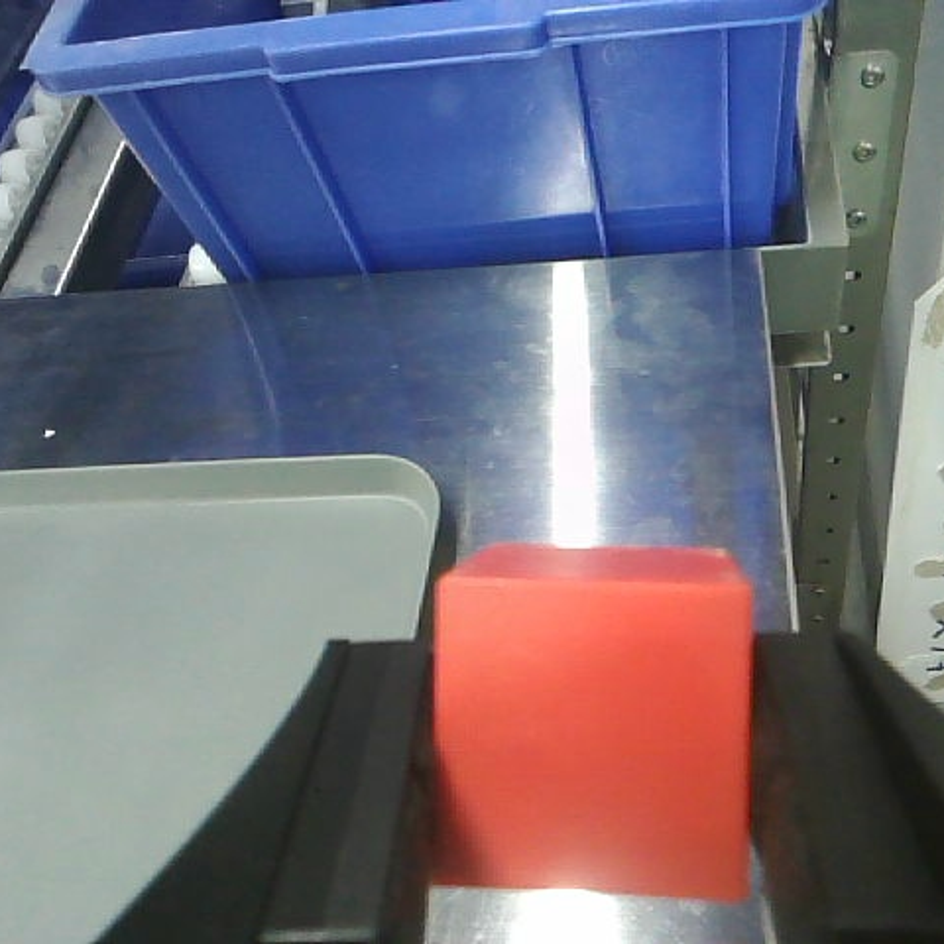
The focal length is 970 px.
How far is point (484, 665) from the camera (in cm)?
10.2
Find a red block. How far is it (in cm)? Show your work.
Pixel: (594, 710)
Endpoints: (434, 720), (747, 723)
Size in the image = √((747 − 434)² + (723 − 720)²) = 313 px
Actual size ≈ 3.3 cm
Depth = focal length × actual size / size in the image = 970 × 3.3 / 313 = 10.2 cm
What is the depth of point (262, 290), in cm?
53.0
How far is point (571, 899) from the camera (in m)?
0.305
